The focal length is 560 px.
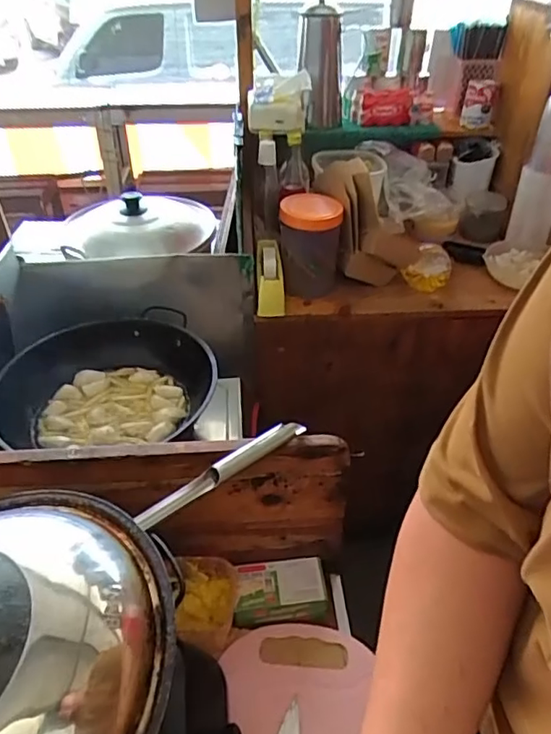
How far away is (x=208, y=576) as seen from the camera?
0.720 meters

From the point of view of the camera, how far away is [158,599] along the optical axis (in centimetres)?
45.9

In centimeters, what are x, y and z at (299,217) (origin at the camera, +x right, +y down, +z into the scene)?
(4.5, -27.8, 104.2)

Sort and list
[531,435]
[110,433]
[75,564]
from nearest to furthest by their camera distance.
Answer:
[531,435] → [75,564] → [110,433]

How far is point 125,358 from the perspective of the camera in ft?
3.012

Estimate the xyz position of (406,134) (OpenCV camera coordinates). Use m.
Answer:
(0.315, -0.562, 1.349)

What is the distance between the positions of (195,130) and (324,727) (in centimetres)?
264.8

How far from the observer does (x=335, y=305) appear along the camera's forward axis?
1149 mm

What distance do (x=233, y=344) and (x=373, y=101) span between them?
705 millimetres

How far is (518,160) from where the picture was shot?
1.329 meters

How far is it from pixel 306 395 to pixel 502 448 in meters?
0.912

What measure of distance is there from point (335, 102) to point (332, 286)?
525 mm

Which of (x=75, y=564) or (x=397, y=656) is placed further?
(x=75, y=564)

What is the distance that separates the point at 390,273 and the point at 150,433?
0.633 metres

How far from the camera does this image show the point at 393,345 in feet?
3.841

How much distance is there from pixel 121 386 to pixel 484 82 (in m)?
1.120

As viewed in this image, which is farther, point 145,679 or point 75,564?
point 75,564

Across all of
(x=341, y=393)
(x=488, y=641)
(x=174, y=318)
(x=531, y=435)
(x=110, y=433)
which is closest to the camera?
(x=531, y=435)

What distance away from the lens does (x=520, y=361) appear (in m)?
0.326

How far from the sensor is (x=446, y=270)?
1124mm

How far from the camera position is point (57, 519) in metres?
0.515

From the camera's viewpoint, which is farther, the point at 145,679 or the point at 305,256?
the point at 305,256

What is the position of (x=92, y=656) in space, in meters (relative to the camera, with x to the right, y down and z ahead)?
(-0.152, 0.240, 0.470)
